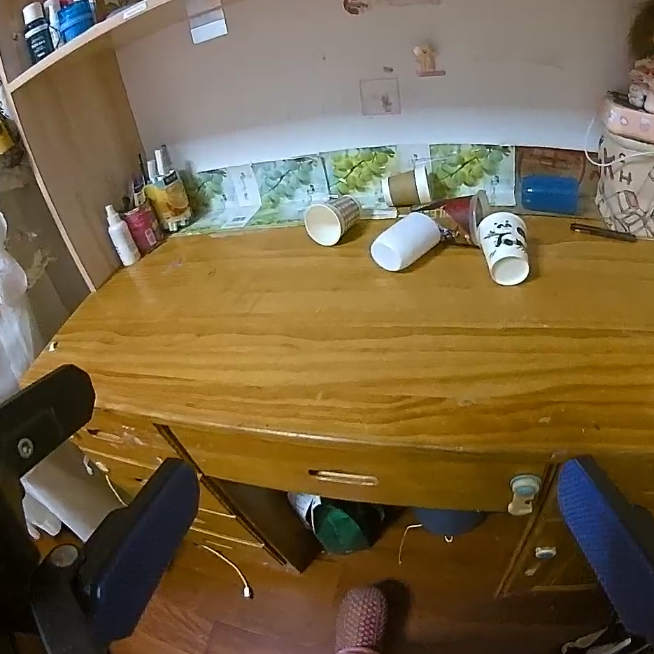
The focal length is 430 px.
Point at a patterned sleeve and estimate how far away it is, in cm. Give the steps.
Pixel: (330, 219)
Endpoints: (312, 238), (348, 195)
Size in the image = √((348 - 312)² + (238 - 195)²) = 56 px
Physical size ≈ 9.2 cm
Depth = focal length · physical size / size in the image = 430 · 9.2 / 56 = 70.6 cm
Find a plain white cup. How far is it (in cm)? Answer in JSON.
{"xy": [406, 240], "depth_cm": 58.0}
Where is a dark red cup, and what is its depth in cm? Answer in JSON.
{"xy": [461, 212], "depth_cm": 58.2}
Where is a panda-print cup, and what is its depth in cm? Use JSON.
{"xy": [505, 250], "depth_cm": 52.3}
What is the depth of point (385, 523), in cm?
103.4
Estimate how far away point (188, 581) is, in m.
0.950
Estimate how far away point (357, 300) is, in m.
0.566
